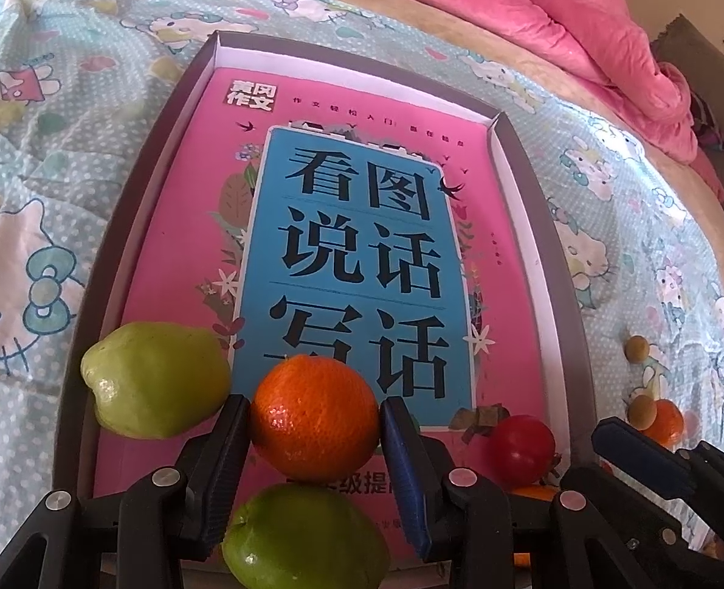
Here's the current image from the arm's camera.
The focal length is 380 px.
Ranking the surface at (431,132) and the surface at (42,439) by depth, the farther comes out as the surface at (431,132).
The surface at (127,384) and the surface at (431,132) sit about 25 cm from each other.
Of the surface at (588,94) and the surface at (473,561), the camera is farther from the surface at (588,94).
The vector from the surface at (287,202) to the surface at (573,246) has a length of 23 cm.
A string stretched from the surface at (588,94) to the surface at (473,561) would measure 83 cm.
The camera is separated from the surface at (127,384) by 9 cm.
In camera coordinates, the surface at (573,246) has a depth of 27 cm.
